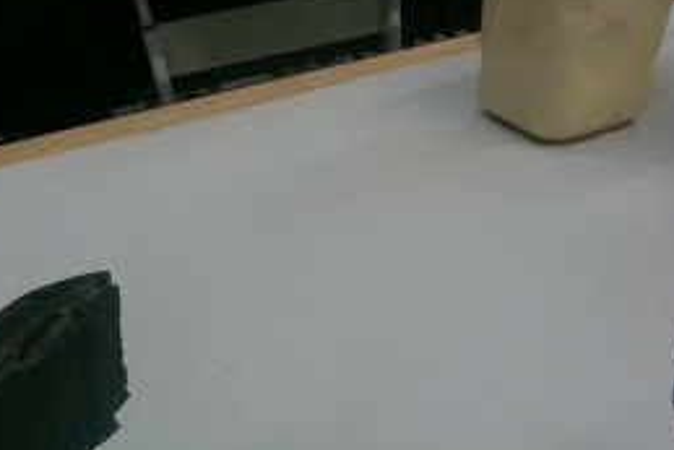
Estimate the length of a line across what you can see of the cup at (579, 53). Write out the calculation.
Actual size ≈ 9.7 cm
Edges: (482, 53), (657, 53)
Size in the image = 657 − 482 = 175 px
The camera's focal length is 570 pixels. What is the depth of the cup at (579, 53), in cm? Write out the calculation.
Distance from the camera = focal length × actual size ÷ size in the image = 570 × 9.7 ÷ 175 = 31.6 cm
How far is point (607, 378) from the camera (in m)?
0.198
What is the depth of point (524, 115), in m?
0.338
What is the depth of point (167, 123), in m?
0.456
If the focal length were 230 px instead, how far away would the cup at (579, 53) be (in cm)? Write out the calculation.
Distance from the camera = focal length × actual size ÷ size in the image = 230 × 9.7 ÷ 175 = 12.7 cm
